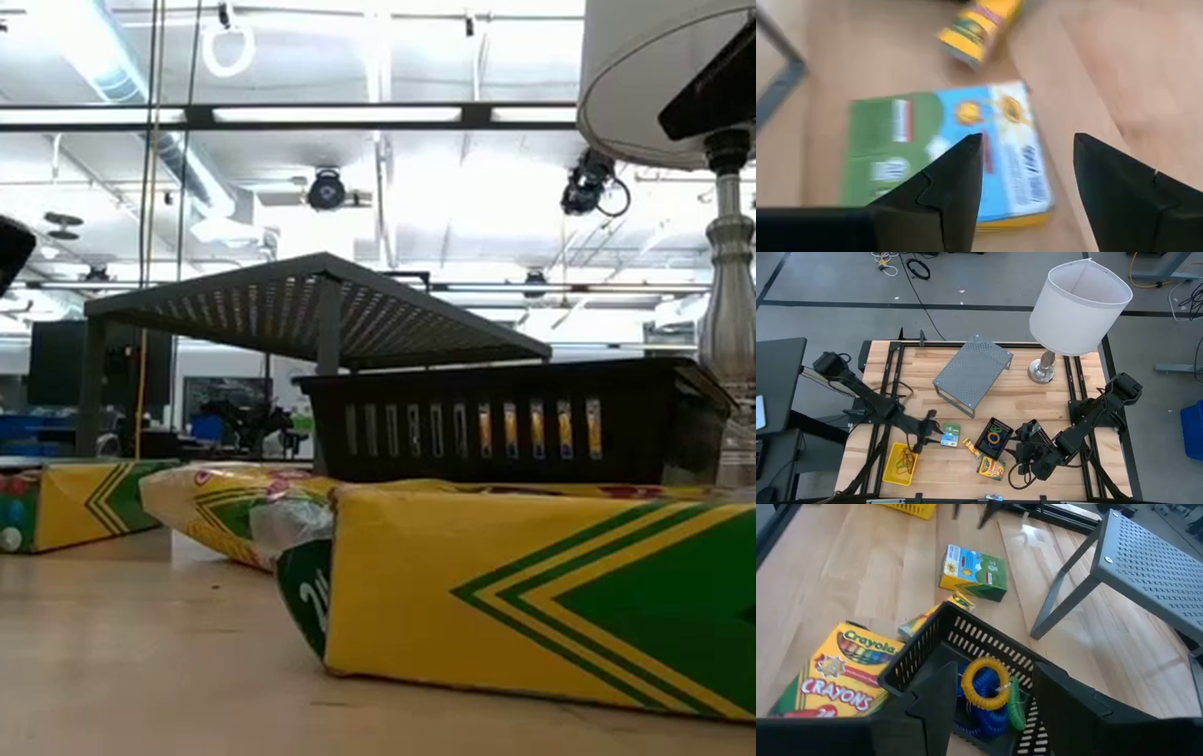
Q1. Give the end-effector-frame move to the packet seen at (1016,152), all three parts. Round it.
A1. Getting the fingertips onto the packet seen at (1016,152) requires moving 0 centimetres to the left, 3 centimetres down and 4 centimetres forward.

